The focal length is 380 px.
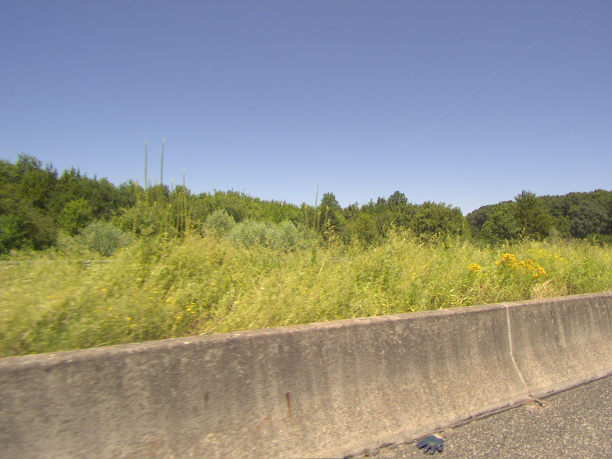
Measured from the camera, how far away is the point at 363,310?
10.8 feet

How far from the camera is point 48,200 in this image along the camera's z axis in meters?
51.2

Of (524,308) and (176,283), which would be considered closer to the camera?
(176,283)

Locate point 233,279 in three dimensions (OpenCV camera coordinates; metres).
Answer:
(-0.62, 0.41, 3.30)

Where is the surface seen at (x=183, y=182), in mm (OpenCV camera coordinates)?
(-23520, -8696, 74197)

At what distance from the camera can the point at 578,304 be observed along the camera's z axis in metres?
4.14

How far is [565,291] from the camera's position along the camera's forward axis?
182 inches

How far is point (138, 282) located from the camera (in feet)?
10.9

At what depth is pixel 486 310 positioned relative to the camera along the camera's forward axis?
3418mm

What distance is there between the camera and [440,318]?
314cm

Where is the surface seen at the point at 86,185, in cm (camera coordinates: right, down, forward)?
(-2915, -563, 5231)

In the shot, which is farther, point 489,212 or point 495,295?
point 489,212

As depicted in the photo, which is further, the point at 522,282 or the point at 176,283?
the point at 522,282

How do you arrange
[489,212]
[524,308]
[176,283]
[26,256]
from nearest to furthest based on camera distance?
[176,283] → [524,308] → [26,256] → [489,212]

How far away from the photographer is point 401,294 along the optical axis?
3.67 m

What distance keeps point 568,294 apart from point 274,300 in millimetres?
3388

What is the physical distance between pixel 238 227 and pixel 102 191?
35.6 meters

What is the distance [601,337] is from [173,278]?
4.83 metres

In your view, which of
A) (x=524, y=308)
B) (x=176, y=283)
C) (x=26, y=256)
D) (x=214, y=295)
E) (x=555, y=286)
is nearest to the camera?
(x=214, y=295)

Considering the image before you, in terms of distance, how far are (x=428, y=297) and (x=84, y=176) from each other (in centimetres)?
6306

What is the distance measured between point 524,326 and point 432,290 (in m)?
0.95

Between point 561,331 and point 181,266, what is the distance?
4.05 m

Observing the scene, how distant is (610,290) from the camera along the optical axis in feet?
14.9
